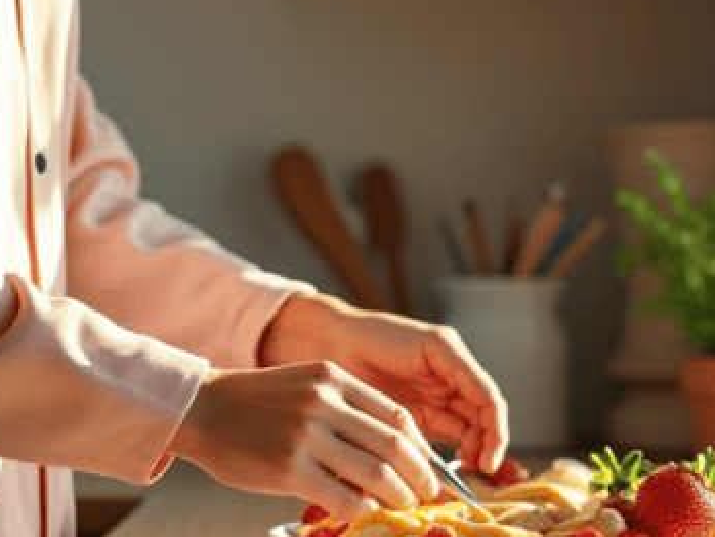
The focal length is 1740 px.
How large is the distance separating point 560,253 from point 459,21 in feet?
1.19

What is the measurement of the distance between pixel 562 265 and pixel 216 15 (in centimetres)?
59

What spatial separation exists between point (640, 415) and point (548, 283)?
0.20m

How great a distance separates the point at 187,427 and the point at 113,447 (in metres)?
0.04

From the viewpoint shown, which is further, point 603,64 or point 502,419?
point 603,64

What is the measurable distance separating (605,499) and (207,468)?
0.30 meters

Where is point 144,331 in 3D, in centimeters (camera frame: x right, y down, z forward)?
(-18, 5, 149)

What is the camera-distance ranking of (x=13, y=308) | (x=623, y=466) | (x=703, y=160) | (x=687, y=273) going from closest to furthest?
(x=13, y=308)
(x=623, y=466)
(x=687, y=273)
(x=703, y=160)

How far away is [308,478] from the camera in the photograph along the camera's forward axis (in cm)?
99

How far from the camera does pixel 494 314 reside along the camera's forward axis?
86.0 inches

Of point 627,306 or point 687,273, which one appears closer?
point 687,273

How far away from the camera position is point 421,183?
2.41m

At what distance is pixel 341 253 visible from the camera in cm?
232

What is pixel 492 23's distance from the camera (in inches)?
94.5

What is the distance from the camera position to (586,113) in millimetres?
2407

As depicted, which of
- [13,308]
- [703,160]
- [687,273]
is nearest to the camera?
[13,308]

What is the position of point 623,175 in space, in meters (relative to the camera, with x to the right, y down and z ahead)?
(0.34, -0.12, 2.25)

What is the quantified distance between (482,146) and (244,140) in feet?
1.07

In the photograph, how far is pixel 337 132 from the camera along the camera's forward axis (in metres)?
2.40

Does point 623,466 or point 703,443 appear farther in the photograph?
point 703,443

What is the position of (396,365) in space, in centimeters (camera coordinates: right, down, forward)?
(3, 7, 133)

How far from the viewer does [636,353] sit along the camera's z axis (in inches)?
86.7

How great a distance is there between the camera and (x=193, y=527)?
1.45 metres
